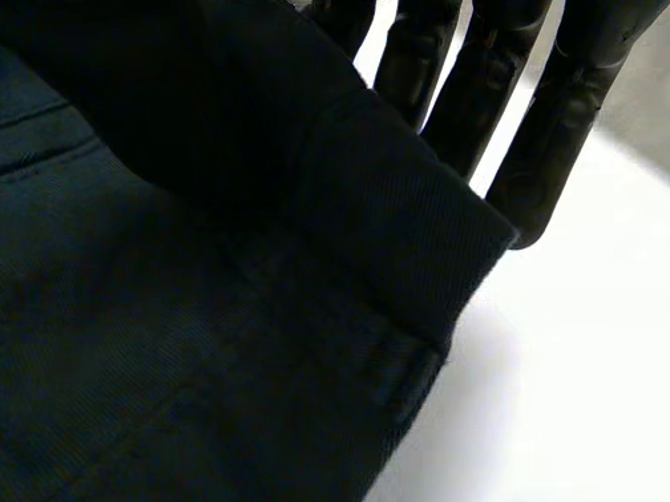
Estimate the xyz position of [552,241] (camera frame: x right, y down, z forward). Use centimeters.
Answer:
(11.9, -0.5, 28.2)

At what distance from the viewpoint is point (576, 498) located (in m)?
0.181

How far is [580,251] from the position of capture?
0.941ft

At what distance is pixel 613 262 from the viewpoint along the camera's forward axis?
0.293 meters

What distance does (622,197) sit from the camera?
38.8 cm

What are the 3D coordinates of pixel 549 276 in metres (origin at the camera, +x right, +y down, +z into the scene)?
(0.106, 0.013, 0.254)

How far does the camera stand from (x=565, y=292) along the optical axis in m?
0.250

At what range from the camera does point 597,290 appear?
26.3 centimetres

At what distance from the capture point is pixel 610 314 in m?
0.250

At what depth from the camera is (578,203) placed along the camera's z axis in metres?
0.342

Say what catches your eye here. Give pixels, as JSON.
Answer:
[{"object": "dark garment", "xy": [201, 319]}]
